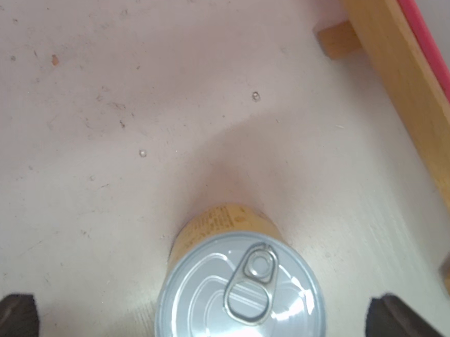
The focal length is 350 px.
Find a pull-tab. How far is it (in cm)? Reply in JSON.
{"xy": [253, 279], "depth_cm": 15.6}
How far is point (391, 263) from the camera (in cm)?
21.4
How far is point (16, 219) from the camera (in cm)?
21.4
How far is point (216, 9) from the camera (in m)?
0.220
